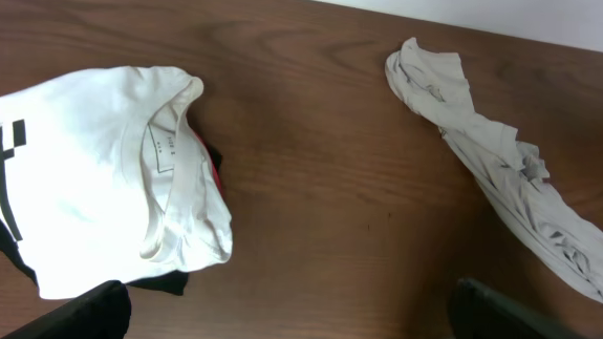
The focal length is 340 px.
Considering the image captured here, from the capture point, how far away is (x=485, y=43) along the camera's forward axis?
66.2 cm

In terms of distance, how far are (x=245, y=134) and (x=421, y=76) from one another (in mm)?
312

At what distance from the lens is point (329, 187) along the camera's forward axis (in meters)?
0.490

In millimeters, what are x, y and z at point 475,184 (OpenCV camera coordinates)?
(278, 24, 552)

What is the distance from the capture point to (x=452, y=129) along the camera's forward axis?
1.819ft

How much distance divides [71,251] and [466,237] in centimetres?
50.3

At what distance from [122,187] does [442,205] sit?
44.1 centimetres

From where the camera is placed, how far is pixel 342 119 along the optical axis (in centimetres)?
53.2

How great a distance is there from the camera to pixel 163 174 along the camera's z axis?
309mm

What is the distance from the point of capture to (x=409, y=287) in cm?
47.1

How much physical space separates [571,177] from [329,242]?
462mm

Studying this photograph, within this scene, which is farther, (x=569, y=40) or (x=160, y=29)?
(x=569, y=40)

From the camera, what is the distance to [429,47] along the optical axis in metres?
0.624

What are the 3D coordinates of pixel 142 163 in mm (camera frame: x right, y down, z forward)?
(-140, -6, 294)

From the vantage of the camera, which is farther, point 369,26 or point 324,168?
point 369,26

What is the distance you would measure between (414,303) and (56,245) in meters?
0.423

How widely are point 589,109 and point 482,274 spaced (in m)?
0.429

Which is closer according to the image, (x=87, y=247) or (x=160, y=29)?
(x=87, y=247)

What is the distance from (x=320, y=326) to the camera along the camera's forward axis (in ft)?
1.397

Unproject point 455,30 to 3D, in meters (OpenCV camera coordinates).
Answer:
(0.290, -0.261, 0.653)

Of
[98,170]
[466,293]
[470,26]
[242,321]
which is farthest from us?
[470,26]

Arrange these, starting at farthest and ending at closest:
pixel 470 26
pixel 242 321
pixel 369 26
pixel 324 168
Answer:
pixel 470 26
pixel 369 26
pixel 324 168
pixel 242 321

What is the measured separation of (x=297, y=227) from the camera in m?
0.460
